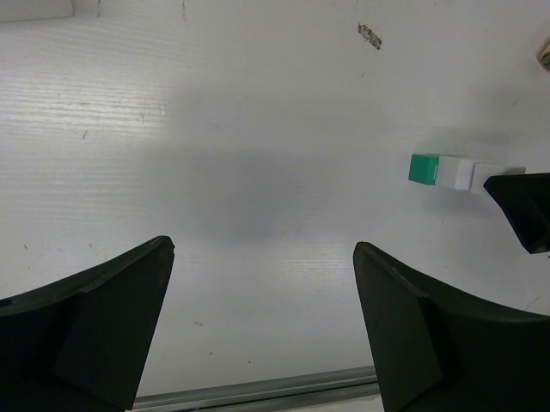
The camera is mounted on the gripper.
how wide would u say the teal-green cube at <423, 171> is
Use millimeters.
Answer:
roughly 29 millimeters
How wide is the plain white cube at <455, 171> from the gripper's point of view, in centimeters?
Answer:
It's about 3.2 centimeters across.
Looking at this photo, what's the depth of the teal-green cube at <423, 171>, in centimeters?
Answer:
It's roughly 35.7 centimeters from the lens.
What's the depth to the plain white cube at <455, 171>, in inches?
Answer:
Close to 12.8 inches.
